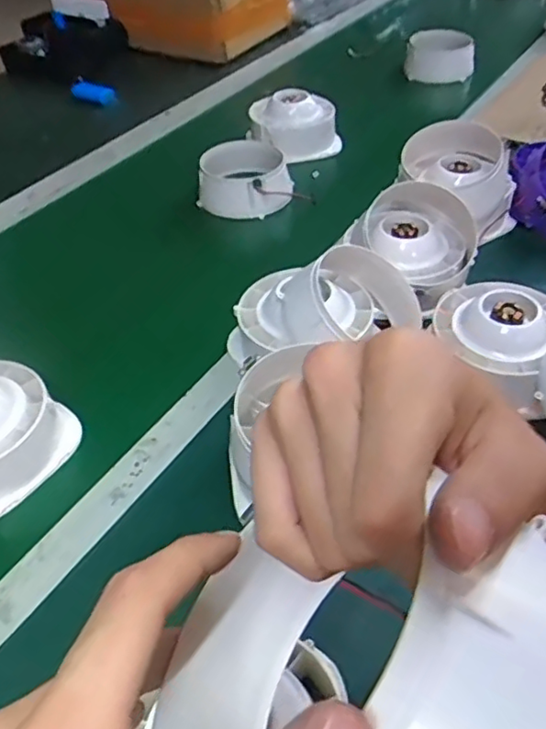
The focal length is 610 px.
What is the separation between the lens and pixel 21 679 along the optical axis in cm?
41.1

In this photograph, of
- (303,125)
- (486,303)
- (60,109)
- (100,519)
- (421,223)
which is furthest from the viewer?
(60,109)

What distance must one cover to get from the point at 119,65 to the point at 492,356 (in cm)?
95.4

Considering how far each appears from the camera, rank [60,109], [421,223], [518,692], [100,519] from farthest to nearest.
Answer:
1. [60,109]
2. [421,223]
3. [100,519]
4. [518,692]

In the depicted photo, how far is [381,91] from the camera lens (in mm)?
1183

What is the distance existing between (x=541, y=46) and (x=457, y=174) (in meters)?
0.75

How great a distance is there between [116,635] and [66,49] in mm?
1262

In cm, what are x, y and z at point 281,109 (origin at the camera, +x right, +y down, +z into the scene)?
(1.4, -36.9, 91.3)

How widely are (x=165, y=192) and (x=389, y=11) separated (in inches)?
48.58

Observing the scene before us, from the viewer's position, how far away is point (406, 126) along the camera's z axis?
122.0 centimetres

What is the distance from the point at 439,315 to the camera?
1.871 feet

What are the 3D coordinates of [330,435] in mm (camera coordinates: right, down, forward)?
(17, 20, 171)

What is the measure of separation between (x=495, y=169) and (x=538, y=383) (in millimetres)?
297

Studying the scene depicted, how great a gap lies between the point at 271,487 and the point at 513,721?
0.302ft

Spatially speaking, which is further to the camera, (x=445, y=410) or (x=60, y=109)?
(x=60, y=109)

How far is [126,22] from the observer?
4.099ft

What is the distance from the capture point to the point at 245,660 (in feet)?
0.71

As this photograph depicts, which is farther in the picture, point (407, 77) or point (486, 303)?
point (407, 77)

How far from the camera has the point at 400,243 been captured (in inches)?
24.89

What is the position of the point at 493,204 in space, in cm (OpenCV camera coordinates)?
(25.9, -18.7, 70.9)

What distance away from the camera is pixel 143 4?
1202 mm

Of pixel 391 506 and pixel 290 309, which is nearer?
pixel 391 506

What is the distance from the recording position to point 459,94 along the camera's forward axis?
1.09m
